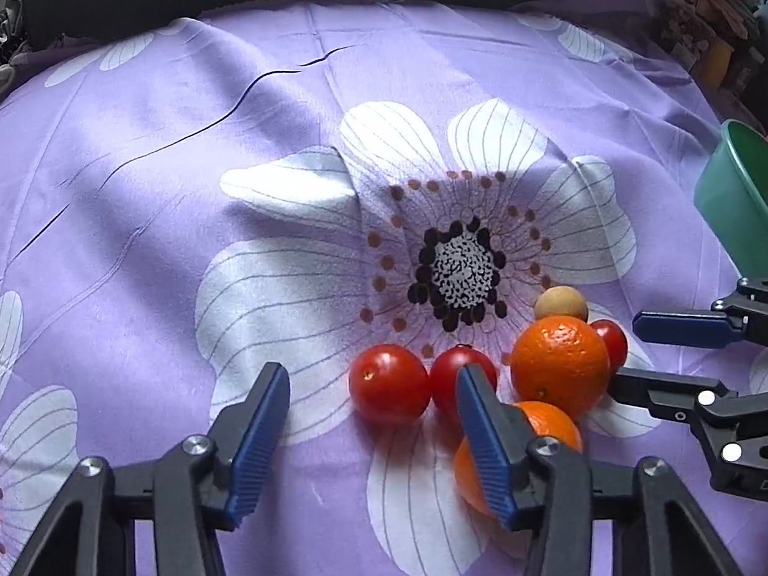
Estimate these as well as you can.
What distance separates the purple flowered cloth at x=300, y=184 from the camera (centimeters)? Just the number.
16.3

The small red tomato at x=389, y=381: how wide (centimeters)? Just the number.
2.9

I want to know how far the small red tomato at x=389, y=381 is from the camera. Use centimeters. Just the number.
12.5

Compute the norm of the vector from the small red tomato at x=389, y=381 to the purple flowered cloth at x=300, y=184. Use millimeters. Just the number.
93

